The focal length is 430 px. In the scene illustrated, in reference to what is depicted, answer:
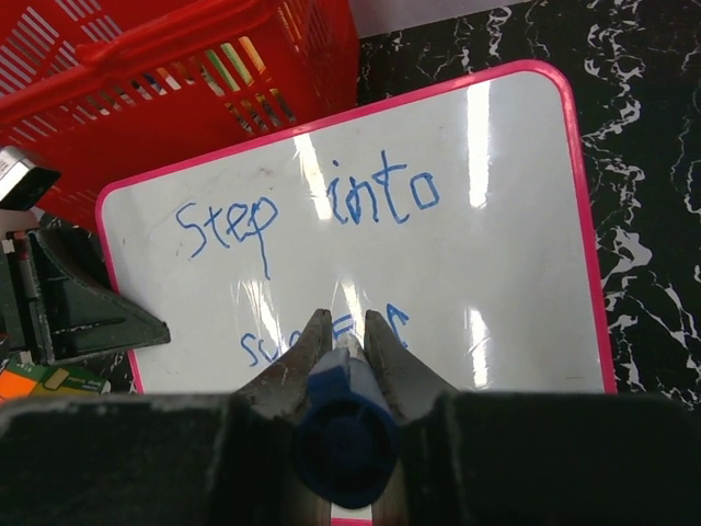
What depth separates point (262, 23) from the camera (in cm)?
28.9

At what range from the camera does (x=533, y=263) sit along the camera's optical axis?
0.790ft

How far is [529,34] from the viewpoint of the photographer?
50.3 centimetres

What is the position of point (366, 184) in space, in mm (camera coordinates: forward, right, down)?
(266, 7, -51)

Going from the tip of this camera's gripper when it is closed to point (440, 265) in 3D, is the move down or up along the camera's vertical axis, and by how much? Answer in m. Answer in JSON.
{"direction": "up", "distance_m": 0.021}

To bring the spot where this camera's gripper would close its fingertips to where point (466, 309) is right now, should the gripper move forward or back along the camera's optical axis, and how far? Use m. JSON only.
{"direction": "forward", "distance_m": 0.107}

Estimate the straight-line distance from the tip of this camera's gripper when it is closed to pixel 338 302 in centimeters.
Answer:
13.4

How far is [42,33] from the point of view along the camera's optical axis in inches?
22.77

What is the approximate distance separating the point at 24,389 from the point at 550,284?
48.8 cm

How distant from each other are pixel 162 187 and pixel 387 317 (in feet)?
0.629

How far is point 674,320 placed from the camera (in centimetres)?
31.4

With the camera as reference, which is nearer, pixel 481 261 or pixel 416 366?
pixel 416 366

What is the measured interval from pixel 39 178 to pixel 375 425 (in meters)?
0.354

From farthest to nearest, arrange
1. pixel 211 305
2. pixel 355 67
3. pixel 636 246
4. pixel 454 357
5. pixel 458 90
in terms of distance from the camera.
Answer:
pixel 355 67, pixel 636 246, pixel 211 305, pixel 454 357, pixel 458 90

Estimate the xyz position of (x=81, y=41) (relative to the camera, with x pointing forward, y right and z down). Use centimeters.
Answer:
(61.9, -39.9, -33.1)

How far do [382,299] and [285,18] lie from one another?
223 millimetres

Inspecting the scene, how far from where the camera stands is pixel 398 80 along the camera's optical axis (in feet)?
1.808

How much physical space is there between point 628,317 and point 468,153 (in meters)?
0.196

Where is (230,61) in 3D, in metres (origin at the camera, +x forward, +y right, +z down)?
(0.325, -0.095, -0.157)

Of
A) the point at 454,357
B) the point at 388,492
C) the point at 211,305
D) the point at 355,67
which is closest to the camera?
the point at 388,492

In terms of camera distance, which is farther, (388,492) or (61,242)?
(61,242)

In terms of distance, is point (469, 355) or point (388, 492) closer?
point (388, 492)

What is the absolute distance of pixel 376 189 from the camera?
0.868 ft

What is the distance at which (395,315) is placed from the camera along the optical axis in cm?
27.1

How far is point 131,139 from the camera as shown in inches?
16.15

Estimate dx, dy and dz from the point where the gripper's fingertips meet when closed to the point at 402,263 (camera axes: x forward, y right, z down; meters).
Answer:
(0.116, 0.031, -0.022)

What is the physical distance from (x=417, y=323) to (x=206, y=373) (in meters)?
0.171
